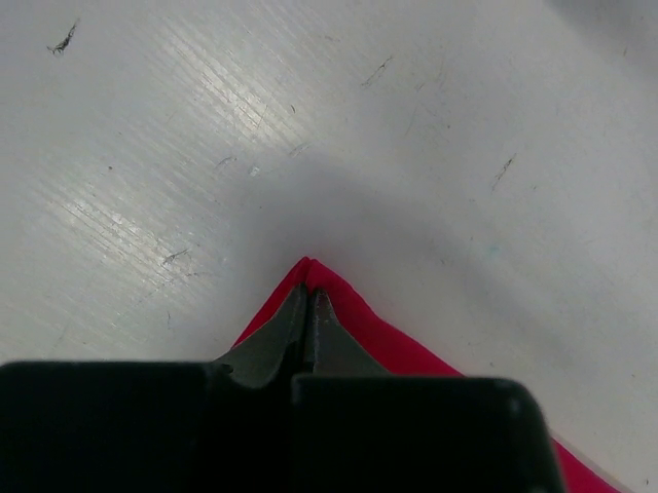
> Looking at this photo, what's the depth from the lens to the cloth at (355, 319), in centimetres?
16.5 centimeters.
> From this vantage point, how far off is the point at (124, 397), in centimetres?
3.2 centimeters.
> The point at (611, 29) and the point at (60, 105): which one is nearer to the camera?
The point at (60, 105).
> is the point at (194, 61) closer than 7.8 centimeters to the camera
No.
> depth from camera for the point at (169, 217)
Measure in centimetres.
14.7 centimeters.
